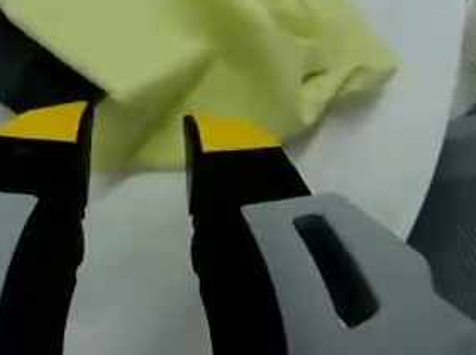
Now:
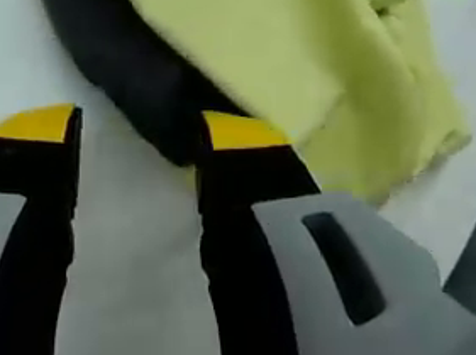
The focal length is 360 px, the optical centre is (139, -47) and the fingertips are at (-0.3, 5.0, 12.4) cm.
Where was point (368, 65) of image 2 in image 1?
[231, 23]
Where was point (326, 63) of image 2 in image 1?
[193, 30]
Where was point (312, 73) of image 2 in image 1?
[176, 42]
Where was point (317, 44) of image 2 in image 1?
[184, 15]
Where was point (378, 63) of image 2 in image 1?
[236, 19]
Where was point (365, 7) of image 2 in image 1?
out of view
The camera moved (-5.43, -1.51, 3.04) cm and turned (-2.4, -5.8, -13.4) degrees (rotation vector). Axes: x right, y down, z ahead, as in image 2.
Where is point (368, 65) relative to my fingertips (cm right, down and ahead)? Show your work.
In image 1: (231, 23)
Lens distortion: too large to triangulate
Estimated depth: about 14.0 cm
Right of the camera: about 10.9 cm
Down from the camera: about 5.3 cm
From the fingertips = (right, down, depth) - fingertips = (10.9, 5.3, 14.0) - (-0.3, 5.0, 12.4) = (11.2, 0.3, 1.6) cm
Is that point where the fingertips would close? no
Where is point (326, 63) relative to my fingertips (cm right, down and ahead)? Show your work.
In image 1: (193, 30)
Lens distortion: too large to triangulate
Estimated depth: about 15.2 cm
Right of the camera: about 9.1 cm
Down from the camera: about 5.4 cm
From the fingertips = (right, down, depth) - fingertips = (9.1, 5.4, 15.2) - (-0.3, 5.0, 12.4) = (9.4, 0.4, 2.8) cm
Is that point where the fingertips would close? no
